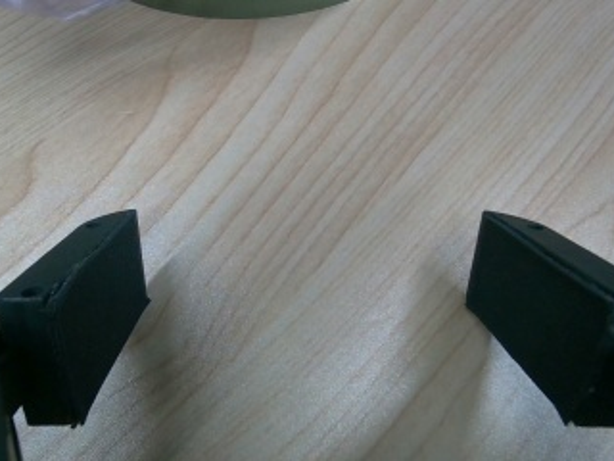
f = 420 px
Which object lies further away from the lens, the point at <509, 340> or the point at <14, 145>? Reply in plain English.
The point at <14, 145>, I'd say.
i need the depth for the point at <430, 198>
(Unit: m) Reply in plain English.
The camera is 0.118 metres from the point at <430, 198>.
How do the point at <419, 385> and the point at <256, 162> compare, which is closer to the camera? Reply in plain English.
The point at <419, 385> is closest.
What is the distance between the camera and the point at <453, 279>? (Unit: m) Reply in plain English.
It's roughly 0.108 metres from the lens.
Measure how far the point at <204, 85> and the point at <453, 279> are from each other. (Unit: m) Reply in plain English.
I get 0.093 metres.
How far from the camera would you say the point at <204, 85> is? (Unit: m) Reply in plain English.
It's roughly 0.130 metres from the lens.
